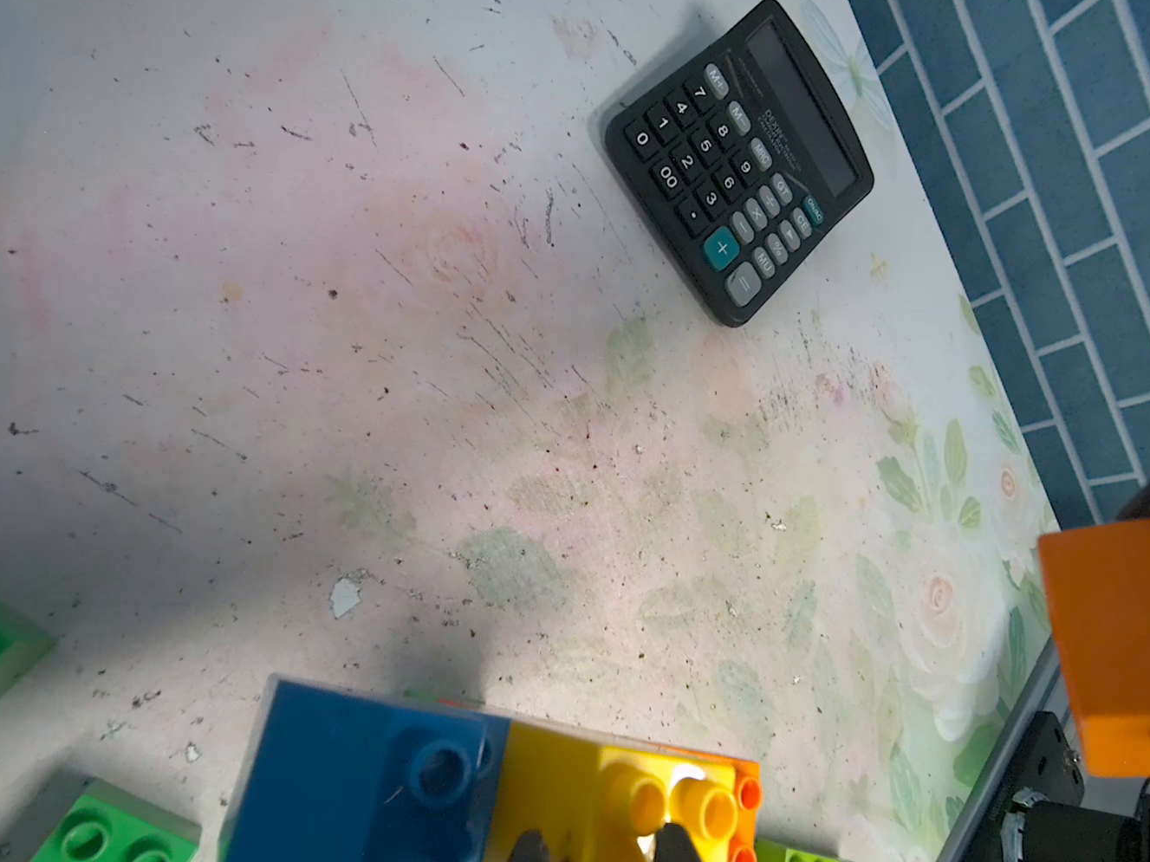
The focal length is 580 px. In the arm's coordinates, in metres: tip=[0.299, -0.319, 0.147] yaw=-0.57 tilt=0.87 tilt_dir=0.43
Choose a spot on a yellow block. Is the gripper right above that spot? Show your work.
Yellow block: pixel (587, 789)
Where the gripper would land: (600, 835)
Offset right in the image ≈ -0.005 m
Offset up in the image ≈ 0.008 m
Image right, in the arm's axes = (cos(yaw), sin(yaw)) = (cos(-0.57), sin(-0.57)) = (0.842, -0.540)
Image up, in the arm's axes = (-sin(yaw), cos(yaw)) = (0.540, 0.842)
Move = offset right × image right + offset up × image up = -0.005 × (0.842, -0.540) + 0.008 × (0.540, 0.842) = (0.000, 0.009) m
Goal = tip + move = (0.299, -0.319) + (0.000, 0.009) = (0.299, -0.310) m
Length of the move = √(0.000² + 0.009²) = 0.009 m
Lined up (within 0.02 m)? 0.009 < 0.02, so yes
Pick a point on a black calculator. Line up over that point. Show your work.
Black calculator: pixel (737, 154)
Where the gripper would land: (600, 835)
Offset right in the image ≈ 0.154 m
Offset up in the image ≈ 0.276 m
Image right, in the arm's axes = (cos(yaw), sin(yaw)) = (cos(-0.57), sin(-0.57)) = (0.842, -0.540)
Image up, in the arm's axes = (-sin(yaw), cos(yaw)) = (0.540, 0.842)
Move = offset right × image right + offset up × image up = 0.154 × (0.842, -0.540) + 0.276 × (0.540, 0.842) = (0.279, 0.149) m
Goal = tip + move = (0.299, -0.319) + (0.279, 0.149) = (0.578, -0.170) m
Length of the move = √(0.279² + 0.149²) = 0.316 m
Lined up before moving (within 0.02 m)? 0.316 ≥ 0.02, so no
